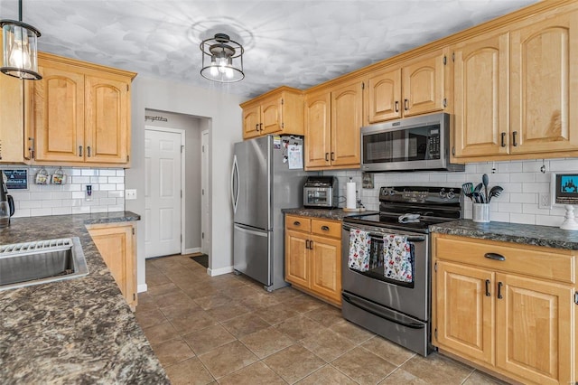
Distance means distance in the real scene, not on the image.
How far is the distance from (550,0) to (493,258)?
1.59m

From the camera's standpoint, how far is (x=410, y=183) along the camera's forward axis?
9.78 feet

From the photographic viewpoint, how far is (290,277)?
3471 millimetres

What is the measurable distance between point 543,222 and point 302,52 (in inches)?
89.8

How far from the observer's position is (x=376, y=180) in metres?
3.30

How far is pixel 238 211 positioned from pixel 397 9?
8.85ft

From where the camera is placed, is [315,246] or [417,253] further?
[315,246]

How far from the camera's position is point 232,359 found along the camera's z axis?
84.9 inches

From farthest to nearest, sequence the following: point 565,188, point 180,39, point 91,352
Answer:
point 180,39 → point 565,188 → point 91,352

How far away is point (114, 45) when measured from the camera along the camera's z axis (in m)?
2.62

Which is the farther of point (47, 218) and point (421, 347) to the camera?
point (47, 218)

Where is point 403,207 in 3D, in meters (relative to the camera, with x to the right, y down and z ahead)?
(1.10, 0.14, 2.98)

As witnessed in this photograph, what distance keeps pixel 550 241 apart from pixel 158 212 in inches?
187

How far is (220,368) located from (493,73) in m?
2.71

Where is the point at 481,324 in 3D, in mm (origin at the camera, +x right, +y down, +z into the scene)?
(1205, 827, 1938)

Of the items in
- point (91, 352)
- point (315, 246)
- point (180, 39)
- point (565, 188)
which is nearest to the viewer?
point (91, 352)

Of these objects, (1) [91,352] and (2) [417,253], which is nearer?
(1) [91,352]

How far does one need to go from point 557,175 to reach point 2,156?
4045 mm

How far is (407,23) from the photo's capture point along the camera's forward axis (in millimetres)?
2240

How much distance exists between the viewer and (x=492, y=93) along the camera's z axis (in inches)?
84.2

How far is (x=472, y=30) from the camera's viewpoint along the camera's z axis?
220cm

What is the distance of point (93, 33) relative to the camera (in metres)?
2.42

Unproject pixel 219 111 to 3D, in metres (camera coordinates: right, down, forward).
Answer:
(-0.88, -1.03, 3.97)
